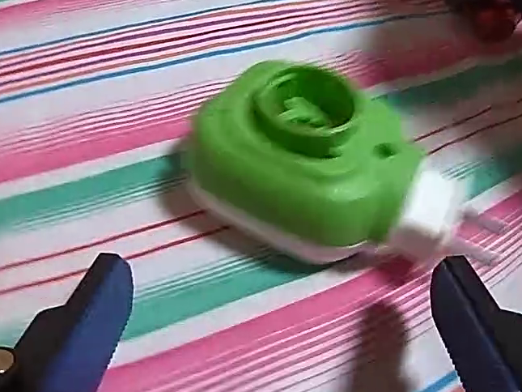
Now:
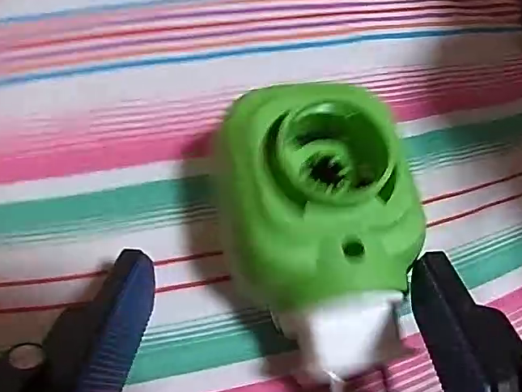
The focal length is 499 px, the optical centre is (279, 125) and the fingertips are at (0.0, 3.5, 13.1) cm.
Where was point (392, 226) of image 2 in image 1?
[374, 157]
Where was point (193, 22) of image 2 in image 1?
[158, 38]
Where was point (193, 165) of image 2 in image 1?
[177, 144]
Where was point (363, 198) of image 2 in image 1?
[343, 137]
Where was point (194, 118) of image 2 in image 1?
[171, 109]
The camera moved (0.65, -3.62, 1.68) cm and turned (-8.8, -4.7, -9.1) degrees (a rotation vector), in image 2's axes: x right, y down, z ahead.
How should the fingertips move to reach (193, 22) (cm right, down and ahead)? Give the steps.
Same point in image 1: (158, 38)
Lens distortion: small
With the camera's turn undone = (158, 38) rotated by (8.8, 4.7, 9.1) degrees = (218, -57)
Shift in y = -57 - 22 = -79 px
Pixels from centre = -57 - 125 = -182 px
Depth = (focal length * move down - pixels from centre * move ahead) / shift = (499 * (-3.62) - (-182) * 1.68) / (-79) = (-1806.38 - (-305.76)) / (-79) = -1500.62 / (-79) = 19.0 cm
Right of the camera = (x - centre x) * depth / focal length = (193 - 279) * 19.0 / 499 = -3.3 cm
Down from the camera = (y - centre y) * depth / focal length = (22 - 125) * 19.0 / 499 = -3.9 cm
From the fingertips = (right, down, depth) - fingertips = (-3.3, -3.9, 19.0) - (0.0, 3.5, 13.1) = (-3.3, -7.4, 5.9) cm
Between the fingers? no
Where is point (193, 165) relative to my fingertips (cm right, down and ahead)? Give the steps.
Same point in image 1: (177, 144)
Lens distortion: small
With the camera's turn undone = (177, 144) rotated by (8.8, 4.7, 9.1) degrees = (223, 55)
Shift in y = 55 - 165 = -110 px
Pixels from centre = 55 - 125 = -70 px
Depth = (focal length * move down - pixels from centre * move ahead) / shift = (499 * (-3.62) - (-70) * 1.68) / (-110) = (-1806.38 - (-117.6)) / (-110) = -1688.78 / (-110) = 15.4 cm
Right of the camera = (x - centre x) * depth / focal length = (193 - 279) * 15.4 / 499 = -2.7 cm
Down from the camera = (y - centre y) * depth / focal length = (165 - 125) * 15.4 / 499 = 1.2 cm
From the fingertips = (right, down, depth) - fingertips = (-2.7, 1.2, 15.4) - (0.0, 3.5, 13.1) = (-2.7, -2.3, 2.3) cm
Between the fingers? no
